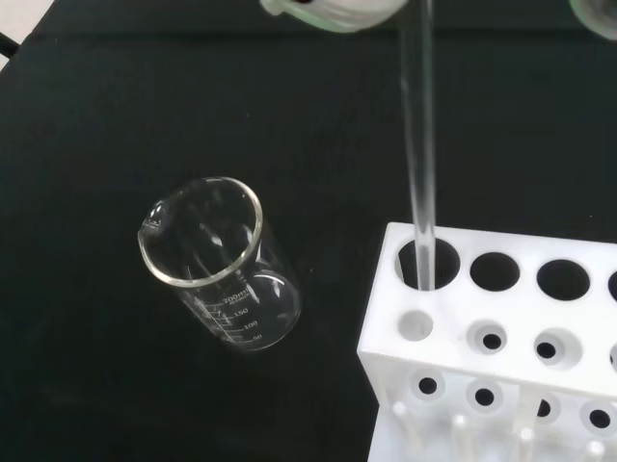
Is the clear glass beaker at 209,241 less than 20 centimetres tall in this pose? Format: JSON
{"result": true}

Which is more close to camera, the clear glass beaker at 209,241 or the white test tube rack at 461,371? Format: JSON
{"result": "white test tube rack"}

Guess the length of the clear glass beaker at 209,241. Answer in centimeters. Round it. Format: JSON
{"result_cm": 11}

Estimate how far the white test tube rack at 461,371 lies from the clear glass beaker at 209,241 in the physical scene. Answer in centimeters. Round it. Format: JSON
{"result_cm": 18}

